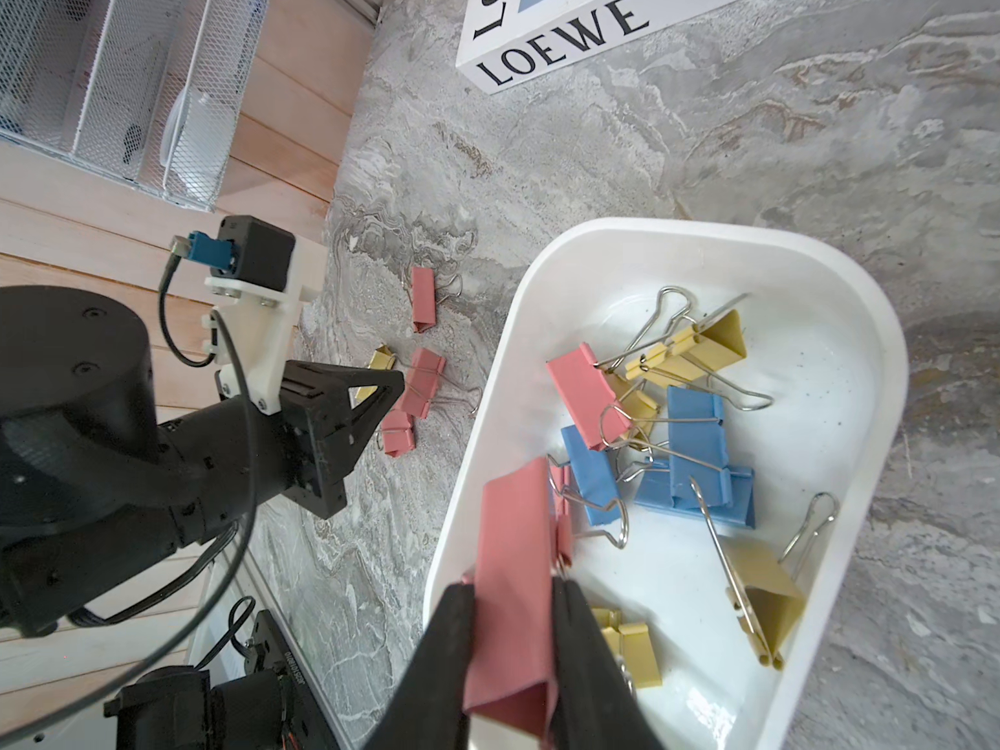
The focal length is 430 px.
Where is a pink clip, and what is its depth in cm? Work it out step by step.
Position in the image: (581, 382)
Opposite edges: (565, 354), (611, 440)
Size in pixels = √((611 - 565)² + (440 - 354)²) = 98 px
Physical size ≈ 5.1 cm
Distance = focal length · physical size / size in pixels = 430 · 5.1 / 98 = 22.4 cm
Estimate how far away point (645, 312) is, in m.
0.254
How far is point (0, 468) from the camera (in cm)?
13.5
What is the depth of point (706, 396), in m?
0.208
